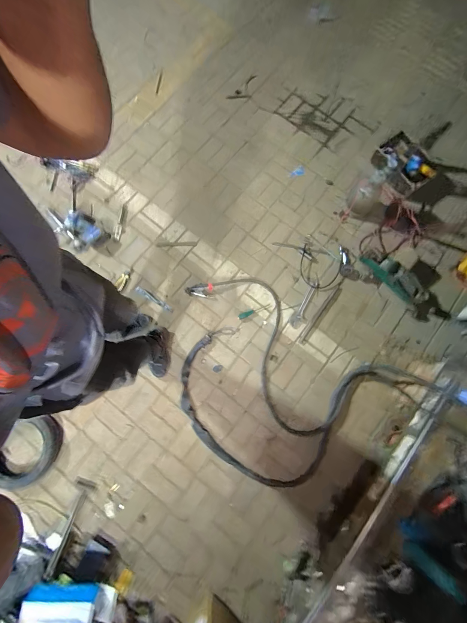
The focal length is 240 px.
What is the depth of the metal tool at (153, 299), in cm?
127.9
